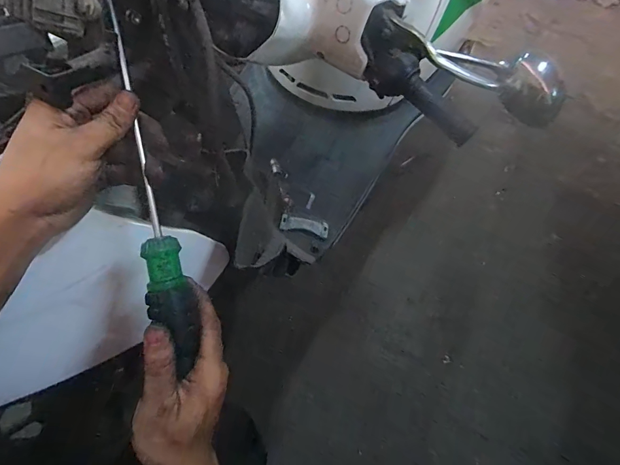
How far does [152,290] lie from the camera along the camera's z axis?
283 mm

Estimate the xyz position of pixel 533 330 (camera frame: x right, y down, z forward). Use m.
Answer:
(0.443, 0.194, 0.742)

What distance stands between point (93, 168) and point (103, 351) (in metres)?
0.209

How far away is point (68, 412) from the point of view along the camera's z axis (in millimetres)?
523

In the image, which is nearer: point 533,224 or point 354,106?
point 354,106

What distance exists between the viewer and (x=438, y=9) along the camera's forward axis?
676mm

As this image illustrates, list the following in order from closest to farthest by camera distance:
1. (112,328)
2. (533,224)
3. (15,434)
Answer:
(112,328) < (15,434) < (533,224)

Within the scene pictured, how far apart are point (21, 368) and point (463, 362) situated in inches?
28.96

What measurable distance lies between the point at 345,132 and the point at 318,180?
0.157 m

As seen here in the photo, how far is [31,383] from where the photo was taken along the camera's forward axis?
34.8 centimetres

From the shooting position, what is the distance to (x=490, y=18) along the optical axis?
79.62 inches

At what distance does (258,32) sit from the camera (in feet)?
1.535

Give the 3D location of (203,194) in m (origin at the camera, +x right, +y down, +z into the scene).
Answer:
(-0.117, -0.041, 0.400)

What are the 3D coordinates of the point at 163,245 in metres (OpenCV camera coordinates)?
(-0.115, 0.010, 0.286)

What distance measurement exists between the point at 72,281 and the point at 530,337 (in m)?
0.781

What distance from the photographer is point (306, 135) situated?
816 mm

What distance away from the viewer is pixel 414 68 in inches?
19.28

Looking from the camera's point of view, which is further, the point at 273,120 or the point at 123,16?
the point at 273,120

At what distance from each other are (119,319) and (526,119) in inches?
26.38

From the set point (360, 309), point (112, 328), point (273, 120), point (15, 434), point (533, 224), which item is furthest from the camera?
point (533, 224)

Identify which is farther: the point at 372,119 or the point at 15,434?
the point at 372,119

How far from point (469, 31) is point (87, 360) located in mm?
2414

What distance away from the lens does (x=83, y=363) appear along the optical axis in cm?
36.2
